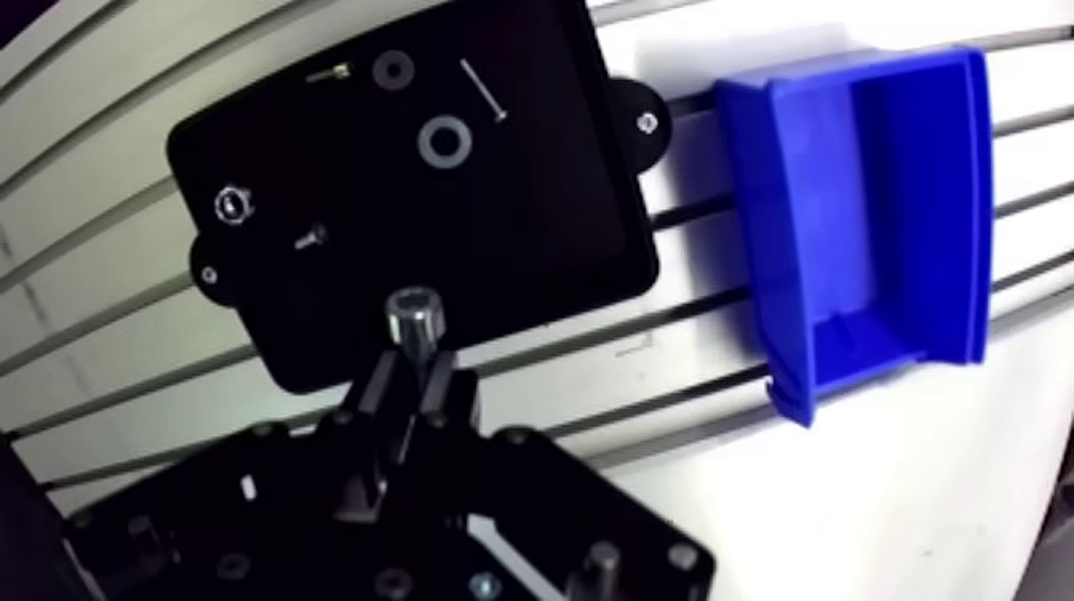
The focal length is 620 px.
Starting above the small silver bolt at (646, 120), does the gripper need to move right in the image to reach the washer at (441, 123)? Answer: no
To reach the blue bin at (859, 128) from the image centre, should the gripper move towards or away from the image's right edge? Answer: towards
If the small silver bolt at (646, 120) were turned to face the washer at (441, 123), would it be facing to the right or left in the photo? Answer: left
